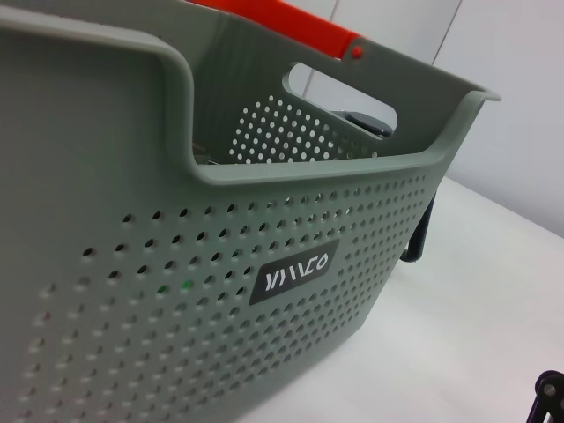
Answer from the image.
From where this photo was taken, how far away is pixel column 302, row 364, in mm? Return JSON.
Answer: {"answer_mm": 317}
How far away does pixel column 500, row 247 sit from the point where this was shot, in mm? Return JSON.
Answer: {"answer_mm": 683}
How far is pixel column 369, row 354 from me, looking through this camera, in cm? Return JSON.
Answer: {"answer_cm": 38.6}
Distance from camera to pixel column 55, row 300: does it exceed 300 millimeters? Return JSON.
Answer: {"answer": false}
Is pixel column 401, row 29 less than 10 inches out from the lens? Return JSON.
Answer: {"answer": false}
